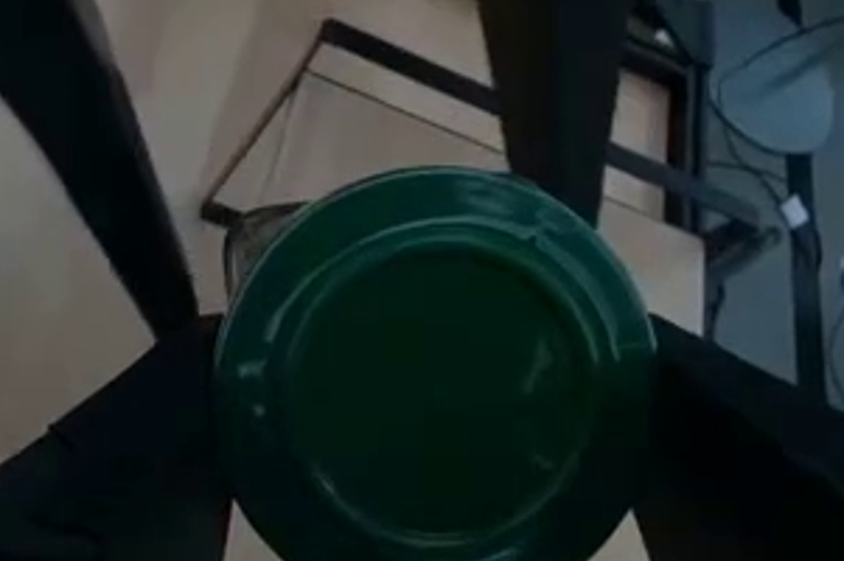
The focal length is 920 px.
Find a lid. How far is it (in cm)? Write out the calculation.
Location: (436, 391)
Opposite edges: (217, 392), (649, 392)
Size in the image = 649 − 217 = 432 px
Physical size ≈ 4.3 cm
Distance from the camera = focal length × physical size ÷ size in the image = 920 × 4.3 ÷ 432 = 9.2 cm
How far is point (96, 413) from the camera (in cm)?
7.8
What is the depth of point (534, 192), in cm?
9.0
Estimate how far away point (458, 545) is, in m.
0.088
